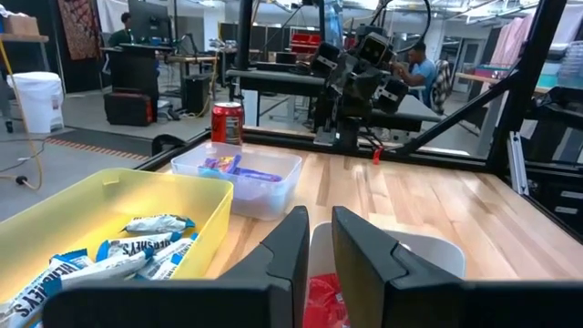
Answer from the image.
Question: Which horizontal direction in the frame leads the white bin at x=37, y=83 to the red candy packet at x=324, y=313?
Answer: Right.

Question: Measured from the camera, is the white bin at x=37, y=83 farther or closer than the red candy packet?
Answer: Farther.

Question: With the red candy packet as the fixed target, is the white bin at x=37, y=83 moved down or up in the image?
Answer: Down.

